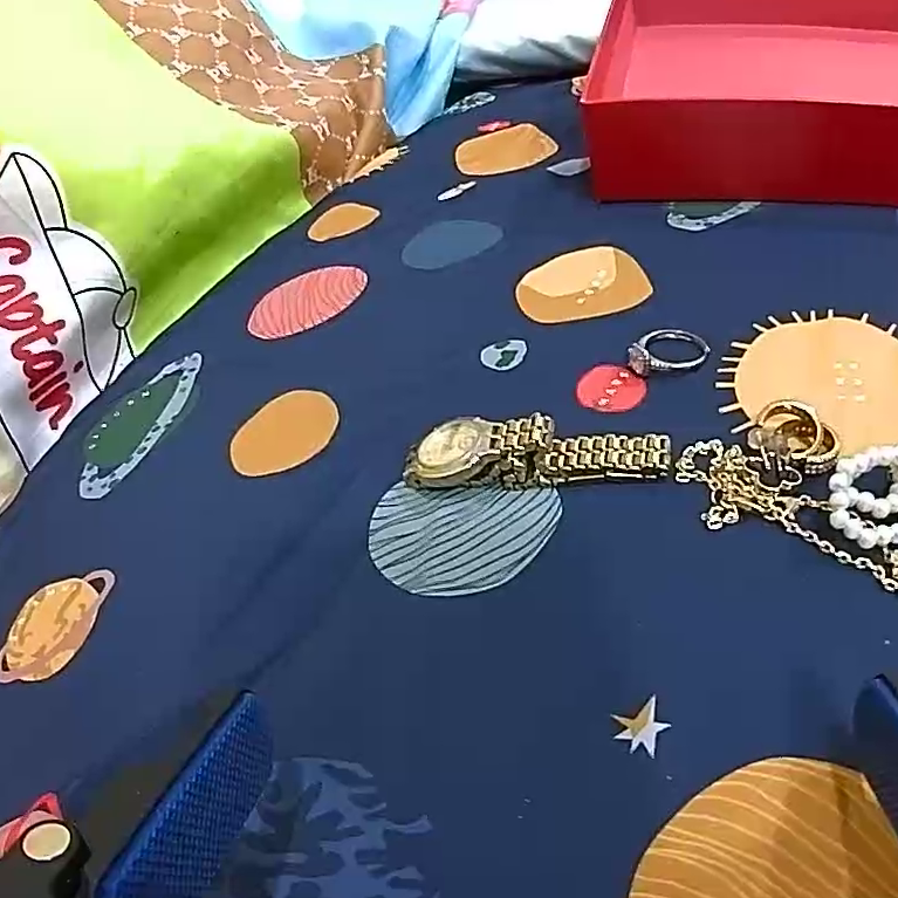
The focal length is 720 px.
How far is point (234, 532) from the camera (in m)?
0.177
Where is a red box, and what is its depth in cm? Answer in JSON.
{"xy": [735, 81], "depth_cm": 34.9}
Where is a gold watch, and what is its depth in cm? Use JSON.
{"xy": [470, 451], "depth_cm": 17.6}
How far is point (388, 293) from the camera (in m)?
0.256
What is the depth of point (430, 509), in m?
0.174
